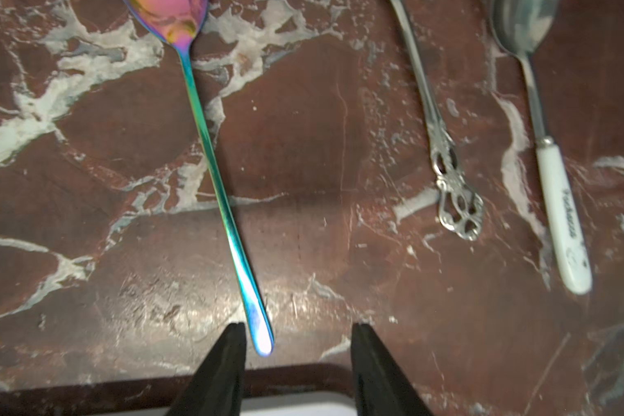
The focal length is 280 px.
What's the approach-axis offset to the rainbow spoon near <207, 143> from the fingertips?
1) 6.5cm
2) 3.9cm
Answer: 1) 6.5cm
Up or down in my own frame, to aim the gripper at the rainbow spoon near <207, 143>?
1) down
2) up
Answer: 2) up
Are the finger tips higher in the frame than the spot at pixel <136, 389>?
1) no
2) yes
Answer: 2) yes
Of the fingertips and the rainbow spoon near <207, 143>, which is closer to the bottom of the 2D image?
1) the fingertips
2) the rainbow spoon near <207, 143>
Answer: 1) the fingertips
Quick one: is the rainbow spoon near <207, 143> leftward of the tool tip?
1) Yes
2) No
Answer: 1) Yes
